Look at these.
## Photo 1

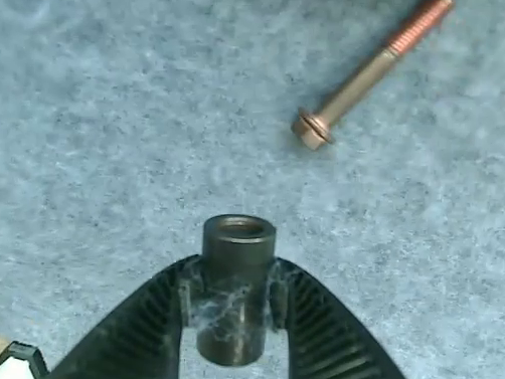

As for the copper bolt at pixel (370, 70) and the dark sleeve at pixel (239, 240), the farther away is the copper bolt.
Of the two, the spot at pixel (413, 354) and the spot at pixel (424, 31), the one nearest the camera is the spot at pixel (424, 31).
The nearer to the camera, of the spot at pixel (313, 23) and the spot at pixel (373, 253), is the spot at pixel (313, 23).
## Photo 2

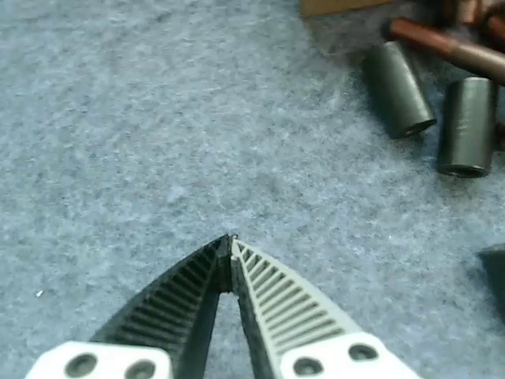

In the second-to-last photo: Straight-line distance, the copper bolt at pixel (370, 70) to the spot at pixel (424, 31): 0.024 meters.
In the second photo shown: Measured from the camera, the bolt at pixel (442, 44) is 0.139 meters away.
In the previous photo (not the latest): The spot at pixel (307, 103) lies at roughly 0.187 meters from the camera.
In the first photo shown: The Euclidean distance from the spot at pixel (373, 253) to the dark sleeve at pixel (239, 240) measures 0.123 meters.
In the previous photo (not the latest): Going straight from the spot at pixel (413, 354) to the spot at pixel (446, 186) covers 0.093 meters.
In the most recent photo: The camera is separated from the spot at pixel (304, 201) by 0.150 meters.
